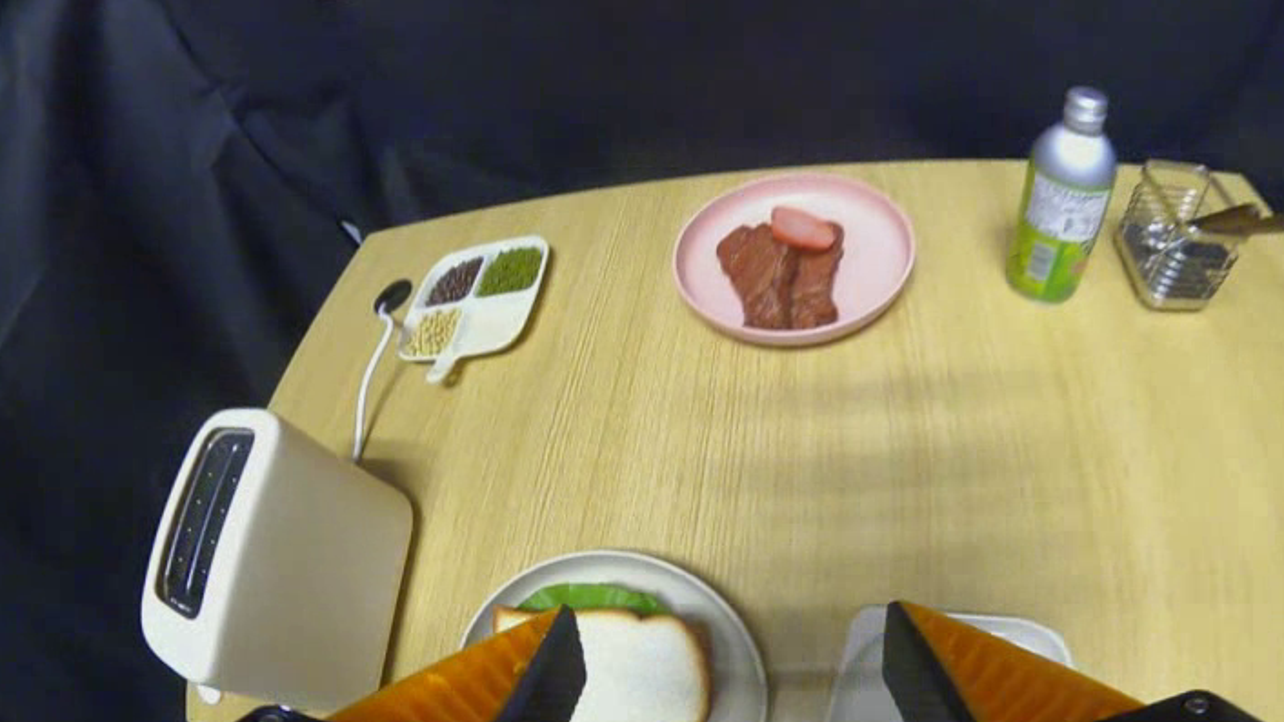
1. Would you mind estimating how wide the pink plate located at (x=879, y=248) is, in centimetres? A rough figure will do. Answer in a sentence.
The width of the pink plate located at (x=879, y=248) is 21 centimetres.
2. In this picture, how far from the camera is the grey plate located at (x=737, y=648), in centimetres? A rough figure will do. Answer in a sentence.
Looking through the camera, the grey plate located at (x=737, y=648) is about 31 centimetres away.
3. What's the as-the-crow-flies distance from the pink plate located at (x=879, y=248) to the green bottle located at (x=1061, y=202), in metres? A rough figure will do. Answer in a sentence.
The estimated distance from the green bottle located at (x=1061, y=202) to the pink plate located at (x=879, y=248) is 0.18 metres.
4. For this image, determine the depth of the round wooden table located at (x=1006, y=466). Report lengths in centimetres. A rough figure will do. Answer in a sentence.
Seen from the camera, the round wooden table located at (x=1006, y=466) lies at a depth of 36 centimetres.
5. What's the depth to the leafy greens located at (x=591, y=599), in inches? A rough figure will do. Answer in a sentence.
The camera sees the leafy greens located at (x=591, y=599) at a depth of 13 inches.
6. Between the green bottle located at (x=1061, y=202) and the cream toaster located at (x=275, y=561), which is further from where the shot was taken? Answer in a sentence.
For the cream toaster located at (x=275, y=561) versus the green bottle located at (x=1061, y=202), the deeper object is the green bottle.
